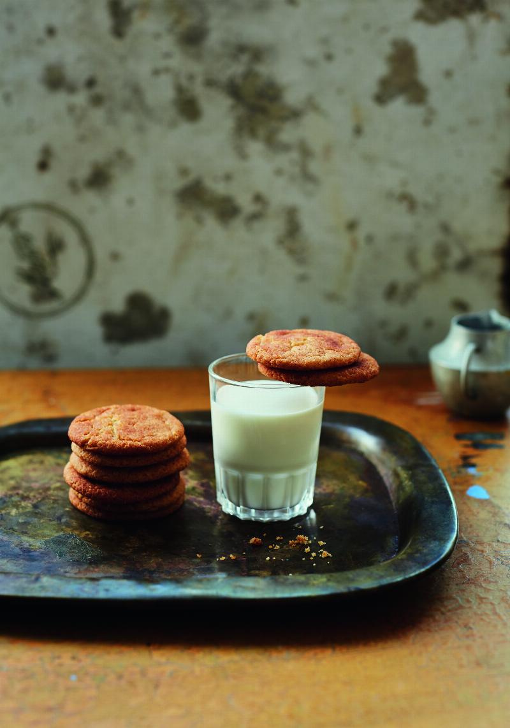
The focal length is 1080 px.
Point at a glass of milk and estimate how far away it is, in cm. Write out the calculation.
Pixel: (262, 441)
Edges: (243, 354), (277, 519)
Size in pixels = √((277 - 243)² + (519 - 354)²) = 168 px
Real size ≈ 11.5 cm
Depth = focal length · real size / size in pixels = 1080 · 11.5 / 168 = 73.9 cm
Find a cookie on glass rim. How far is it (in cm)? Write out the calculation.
Pixel: (326, 375)
Edges: (261, 373), (377, 370)
Size in pixels = √((377 - 261)² + (373 - 370)²) = 116 px
Real size ≈ 7.4 cm
Depth = focal length · real size / size in pixels = 1080 · 7.4 / 116 = 68.9 cm
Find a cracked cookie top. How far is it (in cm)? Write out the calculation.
Pixel: (126, 429)
Edges: (69, 429), (183, 429)
Size in pixels = 183 - 69 = 114 px
Real size ≈ 7.6 cm
Depth = focal length · real size / size in pixels = 1080 · 7.6 / 114 = 72.0 cm
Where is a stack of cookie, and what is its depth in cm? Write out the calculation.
Pixel: (312, 357)
Edges: (246, 349), (378, 368)
Size in pixels = √((378 - 246)² + (368 - 349)²) = 133 px
Real size ≈ 8.6 cm
Depth = focal length · real size / size in pixels = 1080 · 8.6 / 133 = 69.8 cm
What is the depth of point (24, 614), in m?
0.62
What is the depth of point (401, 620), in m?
0.62
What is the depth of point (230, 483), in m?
0.74
